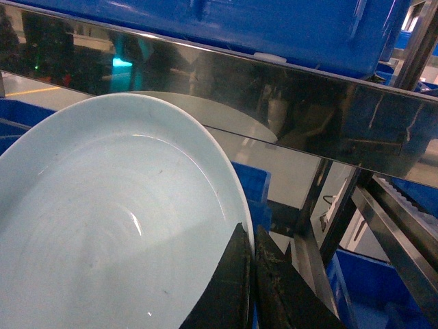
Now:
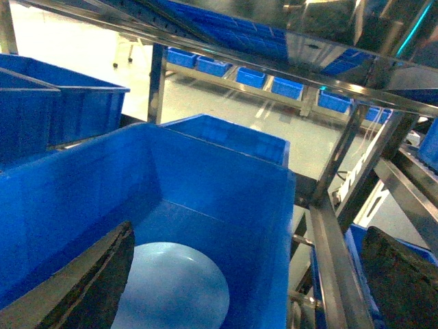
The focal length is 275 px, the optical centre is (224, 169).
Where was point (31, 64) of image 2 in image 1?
[17, 106]
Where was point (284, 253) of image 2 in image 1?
hidden
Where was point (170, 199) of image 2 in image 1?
hidden
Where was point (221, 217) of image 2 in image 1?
hidden
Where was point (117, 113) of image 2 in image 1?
hidden
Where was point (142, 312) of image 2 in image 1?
out of view
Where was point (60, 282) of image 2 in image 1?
on the gripper
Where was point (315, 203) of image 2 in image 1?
[298, 231]
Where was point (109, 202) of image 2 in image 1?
hidden
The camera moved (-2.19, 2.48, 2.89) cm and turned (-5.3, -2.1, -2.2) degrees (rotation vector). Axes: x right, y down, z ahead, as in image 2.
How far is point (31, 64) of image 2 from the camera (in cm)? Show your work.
Match in image 1: (17, 106)
Lens distortion: small
With the camera's turn undone = (17, 106) rotated by (5.3, 2.1, 2.2) degrees = (30, 73)
Parallax in y = 73 - 64 = 9 px, too small to triangulate
Estimated depth ≈ 106.2 cm
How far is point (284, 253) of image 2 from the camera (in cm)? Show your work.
Match in image 1: hidden, so can't triangulate
Estimated depth ≈ 29.3 cm
